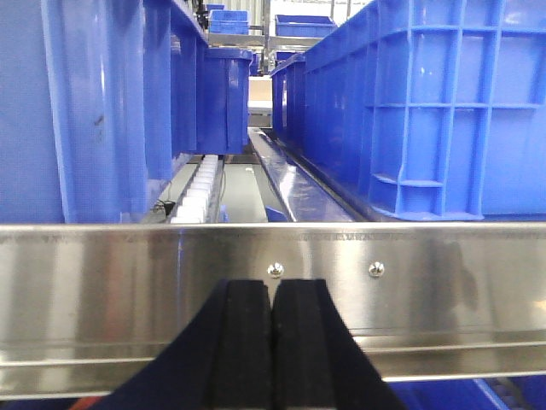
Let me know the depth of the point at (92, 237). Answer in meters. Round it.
~0.22 meters
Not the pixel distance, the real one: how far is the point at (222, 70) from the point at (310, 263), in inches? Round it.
~21 inches
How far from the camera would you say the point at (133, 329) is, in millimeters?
~231 millimeters
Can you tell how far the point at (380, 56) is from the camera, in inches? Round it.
~12 inches
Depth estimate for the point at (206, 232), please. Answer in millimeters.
~226 millimeters
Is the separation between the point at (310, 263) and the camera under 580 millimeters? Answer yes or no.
yes
